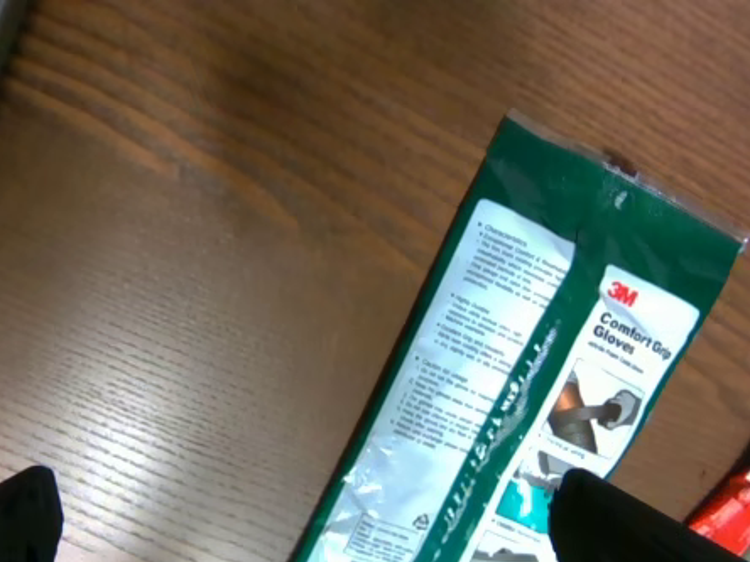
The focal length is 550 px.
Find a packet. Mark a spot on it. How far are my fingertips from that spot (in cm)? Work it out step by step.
Where the fingertips would meet: at (296, 499), depth ≈ 9.5 cm
Packet: at (576, 277), depth ≈ 25.5 cm
Forward = object depth − fingertip depth = 25.5 − 9.5 = 16.0 cm
Right of the fingertips ≈ 12.9 cm
Down from the fingertips ≈ -4.7 cm
Total distance = √(forward² + right² + down²) = √(16.0² + 12.9² + (-4.7)²) = 21.1 cm
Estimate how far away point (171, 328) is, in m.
0.25
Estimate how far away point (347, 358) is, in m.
0.26
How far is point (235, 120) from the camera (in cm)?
24.3
